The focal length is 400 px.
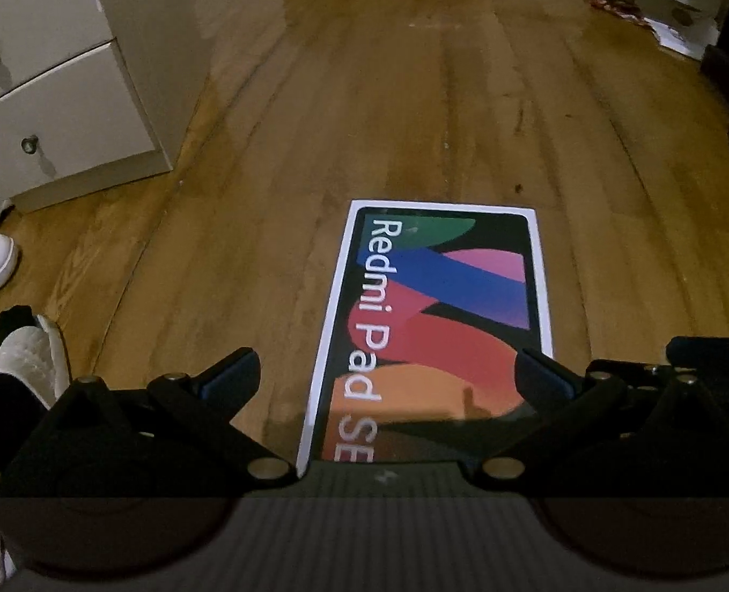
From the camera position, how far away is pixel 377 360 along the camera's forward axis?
0.290m

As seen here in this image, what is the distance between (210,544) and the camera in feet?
0.146

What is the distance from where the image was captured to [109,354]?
34.8cm

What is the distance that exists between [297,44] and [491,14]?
1.496 ft

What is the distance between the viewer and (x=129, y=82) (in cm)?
34.3

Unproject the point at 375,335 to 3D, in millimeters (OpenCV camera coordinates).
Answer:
(8, 30, 301)

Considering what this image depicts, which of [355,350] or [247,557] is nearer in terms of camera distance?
[247,557]

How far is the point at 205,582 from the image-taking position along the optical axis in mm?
38

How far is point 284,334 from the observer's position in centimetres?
35.2

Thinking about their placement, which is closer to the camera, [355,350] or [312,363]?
[355,350]

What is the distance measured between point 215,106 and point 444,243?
1.499ft

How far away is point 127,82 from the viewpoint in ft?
1.114

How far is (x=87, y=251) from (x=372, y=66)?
519mm

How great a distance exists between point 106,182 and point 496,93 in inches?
23.40

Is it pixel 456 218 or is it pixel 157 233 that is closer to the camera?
pixel 456 218

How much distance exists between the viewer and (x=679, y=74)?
59.5cm

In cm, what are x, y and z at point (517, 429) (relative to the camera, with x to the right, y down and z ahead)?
(10.5, 9.5, 25.4)
